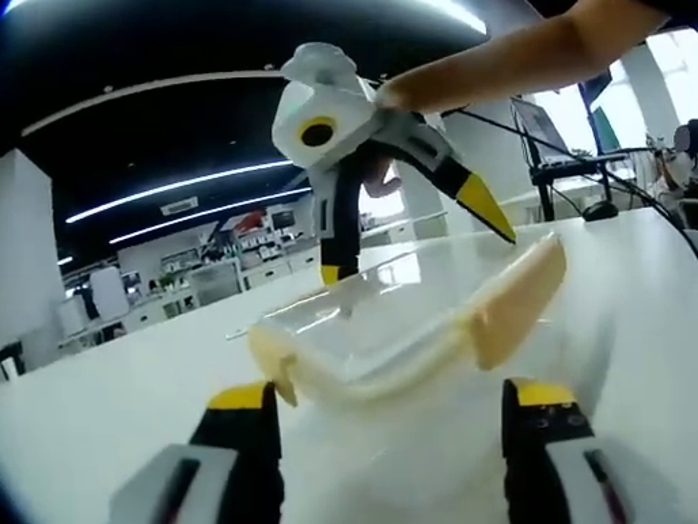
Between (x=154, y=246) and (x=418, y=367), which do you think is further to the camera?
(x=154, y=246)

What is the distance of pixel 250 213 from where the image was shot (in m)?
5.687

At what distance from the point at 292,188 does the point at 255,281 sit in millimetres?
3787

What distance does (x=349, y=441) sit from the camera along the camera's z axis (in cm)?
14.6

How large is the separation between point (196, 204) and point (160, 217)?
0.890 metres

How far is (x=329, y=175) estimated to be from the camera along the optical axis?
0.232 m

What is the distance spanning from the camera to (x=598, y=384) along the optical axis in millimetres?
101

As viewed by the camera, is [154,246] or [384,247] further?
[154,246]

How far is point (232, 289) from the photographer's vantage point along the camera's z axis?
215.1 centimetres

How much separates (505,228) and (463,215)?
4692 millimetres

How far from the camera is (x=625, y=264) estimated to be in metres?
0.210

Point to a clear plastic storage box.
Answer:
[387,321]

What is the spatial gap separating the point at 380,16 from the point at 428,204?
3004mm

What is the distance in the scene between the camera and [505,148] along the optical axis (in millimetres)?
4125

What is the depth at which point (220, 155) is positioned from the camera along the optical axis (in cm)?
401.9

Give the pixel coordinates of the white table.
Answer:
(652,321)

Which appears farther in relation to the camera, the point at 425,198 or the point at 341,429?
the point at 425,198

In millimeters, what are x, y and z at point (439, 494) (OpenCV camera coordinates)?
(35, 102, 89)

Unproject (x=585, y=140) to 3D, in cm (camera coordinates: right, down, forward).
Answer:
(337.9, -176.8, 279.6)
